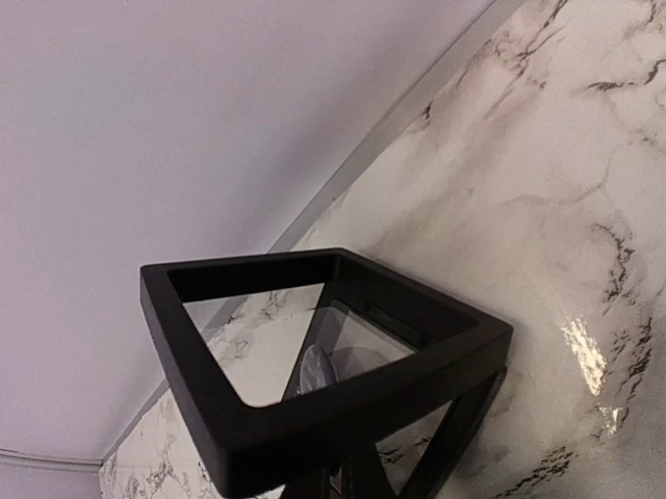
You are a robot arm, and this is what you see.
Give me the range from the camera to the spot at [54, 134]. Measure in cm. That's 11.7 centimeters.
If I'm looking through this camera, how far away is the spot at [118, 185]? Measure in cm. The depth is 14.8 centimeters.
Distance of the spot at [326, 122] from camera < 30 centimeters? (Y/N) Y
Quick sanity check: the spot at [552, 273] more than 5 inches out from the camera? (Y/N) N
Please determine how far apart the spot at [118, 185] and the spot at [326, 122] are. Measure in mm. About 102 millimeters.
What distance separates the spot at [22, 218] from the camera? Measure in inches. It's roughly 5.5 inches from the lens.
